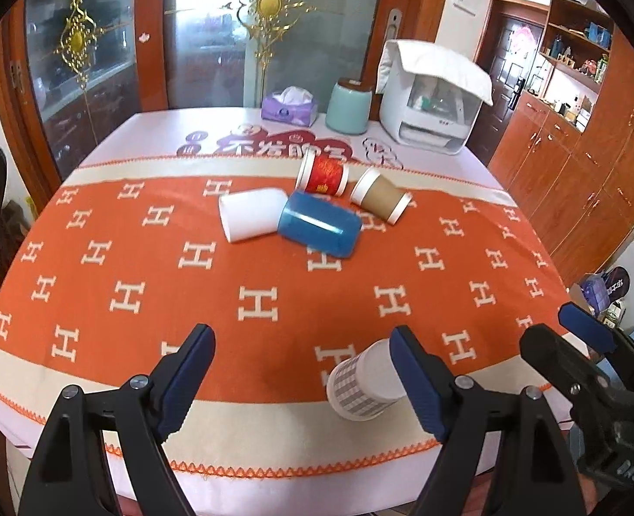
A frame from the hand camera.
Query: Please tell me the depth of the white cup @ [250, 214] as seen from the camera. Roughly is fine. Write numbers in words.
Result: thirteen inches
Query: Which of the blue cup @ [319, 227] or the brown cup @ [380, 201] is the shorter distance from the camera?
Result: the blue cup
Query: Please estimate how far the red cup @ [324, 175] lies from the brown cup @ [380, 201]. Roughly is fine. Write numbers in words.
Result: four inches
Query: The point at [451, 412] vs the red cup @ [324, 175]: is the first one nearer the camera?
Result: yes
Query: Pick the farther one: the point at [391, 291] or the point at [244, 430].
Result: the point at [391, 291]
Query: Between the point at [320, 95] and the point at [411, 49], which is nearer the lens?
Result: the point at [411, 49]
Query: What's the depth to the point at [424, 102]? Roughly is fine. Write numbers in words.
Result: twenty-two inches
